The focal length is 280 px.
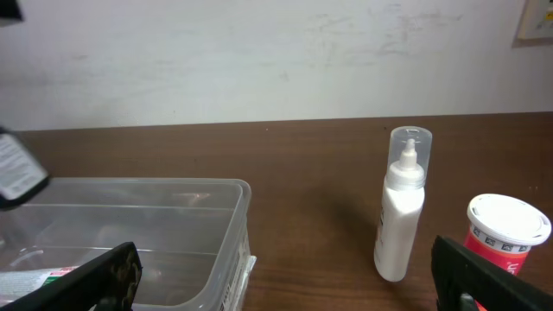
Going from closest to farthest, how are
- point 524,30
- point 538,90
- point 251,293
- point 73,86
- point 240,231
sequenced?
point 240,231 → point 251,293 → point 524,30 → point 538,90 → point 73,86

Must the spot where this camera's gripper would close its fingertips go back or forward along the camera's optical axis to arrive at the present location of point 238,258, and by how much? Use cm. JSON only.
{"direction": "forward", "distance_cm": 14.2}

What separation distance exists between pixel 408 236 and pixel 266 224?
0.170m

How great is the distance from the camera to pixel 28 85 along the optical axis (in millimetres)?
670

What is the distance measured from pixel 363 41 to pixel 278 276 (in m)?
0.456

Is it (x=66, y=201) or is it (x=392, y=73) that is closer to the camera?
(x=66, y=201)

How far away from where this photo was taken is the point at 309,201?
38.0 cm

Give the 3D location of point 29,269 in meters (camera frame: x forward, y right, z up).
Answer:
(0.318, -0.279, -0.131)

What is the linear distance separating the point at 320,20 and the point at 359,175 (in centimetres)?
30.5

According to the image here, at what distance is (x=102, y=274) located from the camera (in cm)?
7.2

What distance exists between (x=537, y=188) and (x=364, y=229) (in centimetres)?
24.5

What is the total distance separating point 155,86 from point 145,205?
1.363 feet

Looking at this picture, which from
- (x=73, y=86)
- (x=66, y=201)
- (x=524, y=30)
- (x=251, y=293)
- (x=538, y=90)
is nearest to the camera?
(x=251, y=293)

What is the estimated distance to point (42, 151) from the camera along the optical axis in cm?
60.6

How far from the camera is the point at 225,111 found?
64.2cm

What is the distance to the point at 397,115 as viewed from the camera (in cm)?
59.9

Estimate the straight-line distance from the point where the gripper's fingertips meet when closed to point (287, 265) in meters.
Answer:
0.214

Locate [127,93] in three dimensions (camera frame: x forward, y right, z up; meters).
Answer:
(0.649, -0.341, 0.141)

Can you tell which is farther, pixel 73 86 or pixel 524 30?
pixel 73 86

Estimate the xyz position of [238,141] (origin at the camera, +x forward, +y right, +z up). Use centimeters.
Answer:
(56.7, -7.1, 2.6)

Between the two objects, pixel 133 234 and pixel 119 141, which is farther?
pixel 119 141

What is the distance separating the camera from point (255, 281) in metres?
0.280

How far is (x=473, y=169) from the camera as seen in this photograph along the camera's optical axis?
1.349 feet

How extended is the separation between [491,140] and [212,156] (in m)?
0.492

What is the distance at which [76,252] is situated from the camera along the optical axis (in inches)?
13.11

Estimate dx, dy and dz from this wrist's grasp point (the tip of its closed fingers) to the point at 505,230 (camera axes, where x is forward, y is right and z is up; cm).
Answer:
(8.2, 14.8, -1.3)

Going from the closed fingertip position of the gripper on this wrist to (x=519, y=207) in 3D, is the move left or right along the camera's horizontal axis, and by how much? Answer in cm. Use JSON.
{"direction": "right", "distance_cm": 16.9}
